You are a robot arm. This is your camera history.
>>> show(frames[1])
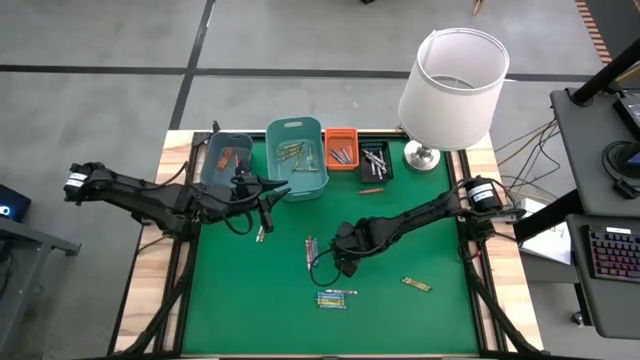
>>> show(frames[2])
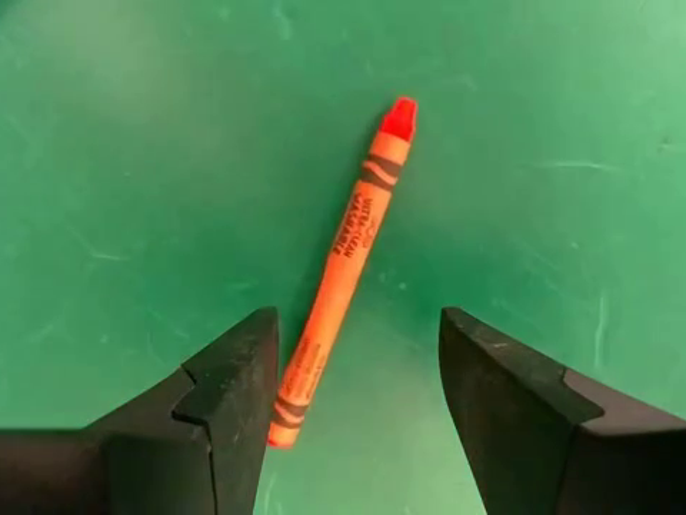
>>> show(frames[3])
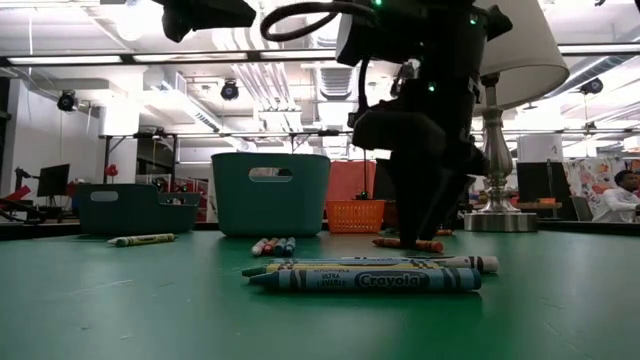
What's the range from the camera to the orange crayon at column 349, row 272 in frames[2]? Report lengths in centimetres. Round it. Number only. 11
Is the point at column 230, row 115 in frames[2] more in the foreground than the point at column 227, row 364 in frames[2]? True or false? False.
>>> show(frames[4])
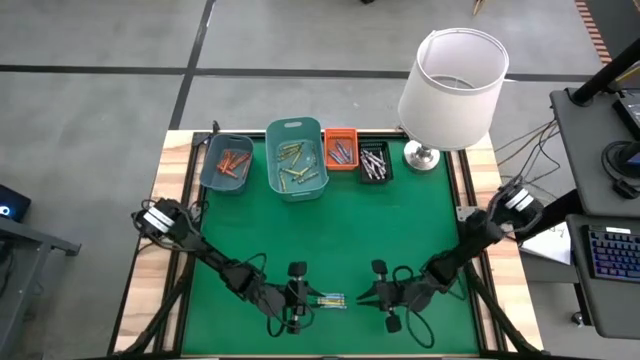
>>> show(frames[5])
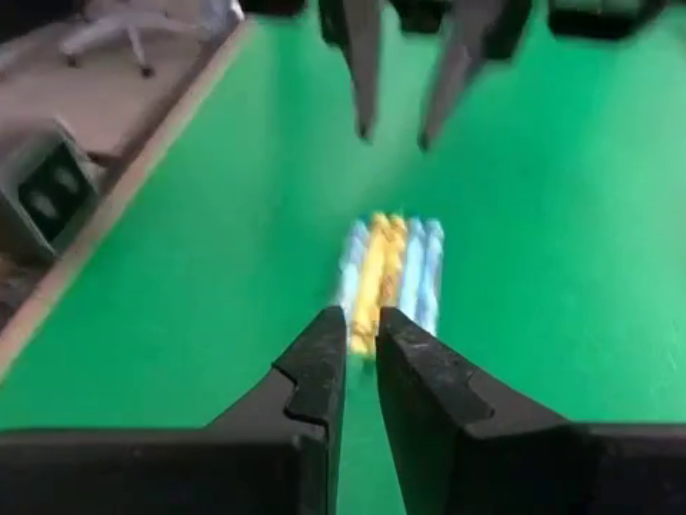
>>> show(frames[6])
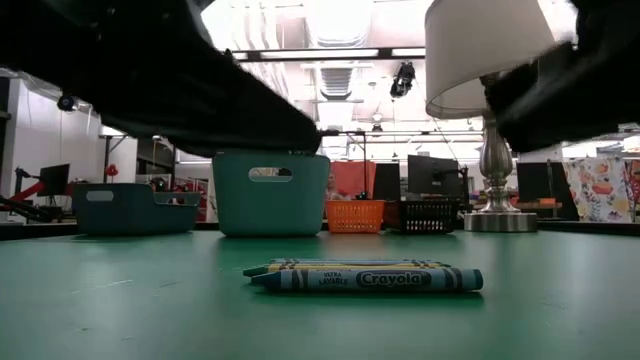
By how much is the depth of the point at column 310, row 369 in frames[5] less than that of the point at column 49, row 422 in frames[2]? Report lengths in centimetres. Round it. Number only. 4
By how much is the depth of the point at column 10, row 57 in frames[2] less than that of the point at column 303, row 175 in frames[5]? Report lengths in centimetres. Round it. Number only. 16
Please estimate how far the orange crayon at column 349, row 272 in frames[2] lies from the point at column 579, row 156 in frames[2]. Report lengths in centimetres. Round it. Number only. 6
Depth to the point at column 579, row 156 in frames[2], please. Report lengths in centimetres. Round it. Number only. 11
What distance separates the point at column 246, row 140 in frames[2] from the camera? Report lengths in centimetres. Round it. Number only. 11
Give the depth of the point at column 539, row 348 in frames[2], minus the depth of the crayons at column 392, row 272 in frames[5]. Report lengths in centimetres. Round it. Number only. -9
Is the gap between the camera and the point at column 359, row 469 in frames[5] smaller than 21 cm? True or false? True.
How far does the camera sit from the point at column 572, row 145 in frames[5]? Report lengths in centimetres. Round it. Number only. 30
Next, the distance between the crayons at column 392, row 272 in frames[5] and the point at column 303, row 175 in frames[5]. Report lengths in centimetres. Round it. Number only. 9
